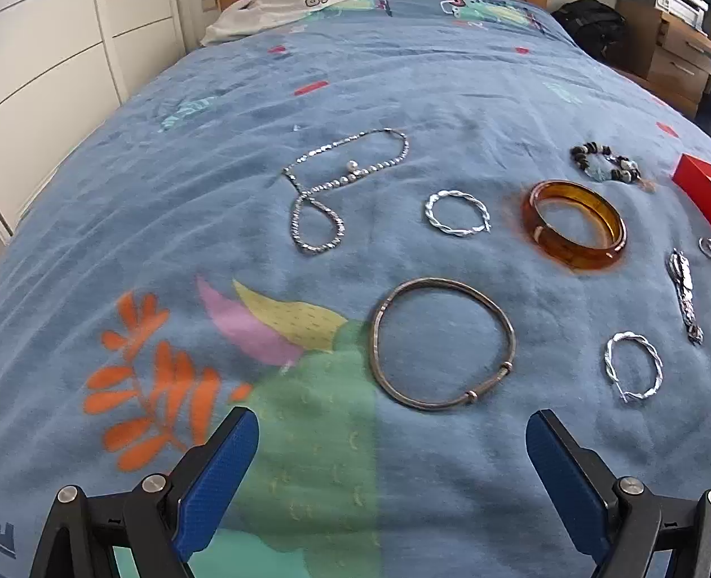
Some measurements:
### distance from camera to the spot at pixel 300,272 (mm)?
185

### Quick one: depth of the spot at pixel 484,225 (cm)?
19.8

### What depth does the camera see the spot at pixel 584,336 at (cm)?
14.8

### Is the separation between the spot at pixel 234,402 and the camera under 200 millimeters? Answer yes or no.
yes

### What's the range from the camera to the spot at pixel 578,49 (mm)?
811

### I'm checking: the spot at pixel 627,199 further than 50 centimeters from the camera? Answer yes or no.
no

